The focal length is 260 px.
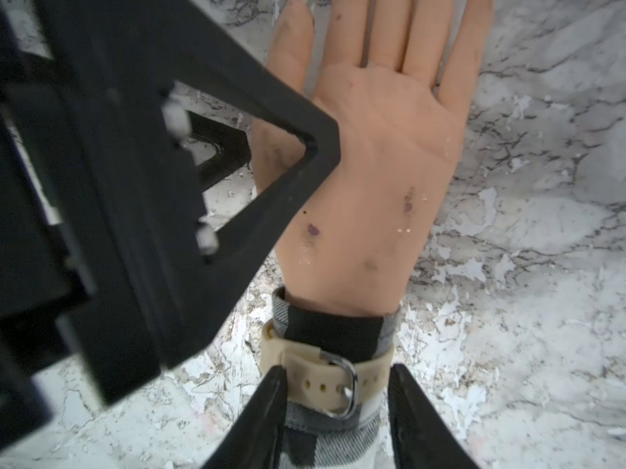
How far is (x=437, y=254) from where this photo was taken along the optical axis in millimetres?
136

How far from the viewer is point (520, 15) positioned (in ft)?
0.379

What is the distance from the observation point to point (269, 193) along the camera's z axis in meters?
0.075

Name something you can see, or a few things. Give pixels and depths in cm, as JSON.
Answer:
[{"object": "watch", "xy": [311, 381], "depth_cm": 9.7}, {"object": "checked sleeve", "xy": [332, 328], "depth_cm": 10.0}, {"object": "buckle", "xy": [346, 386], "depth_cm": 9.5}]

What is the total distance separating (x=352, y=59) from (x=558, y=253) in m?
0.133

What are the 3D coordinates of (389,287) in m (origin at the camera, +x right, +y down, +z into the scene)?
(0.031, 0.020, 0.103)

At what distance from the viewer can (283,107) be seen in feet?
0.231

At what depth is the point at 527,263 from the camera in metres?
0.128

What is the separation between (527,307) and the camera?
0.130 metres

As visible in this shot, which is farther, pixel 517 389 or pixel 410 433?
pixel 517 389

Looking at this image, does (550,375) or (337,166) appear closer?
(337,166)

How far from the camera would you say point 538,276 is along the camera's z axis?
0.127 meters

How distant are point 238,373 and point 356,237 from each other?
0.123 m

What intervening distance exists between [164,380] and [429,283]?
17.7 cm

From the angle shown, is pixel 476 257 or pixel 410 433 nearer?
pixel 410 433

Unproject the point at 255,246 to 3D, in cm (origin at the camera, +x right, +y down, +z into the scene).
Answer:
(-1.4, 0.3, 6.5)

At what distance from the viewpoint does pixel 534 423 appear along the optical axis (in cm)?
13.7

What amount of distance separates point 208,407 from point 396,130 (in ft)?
0.621
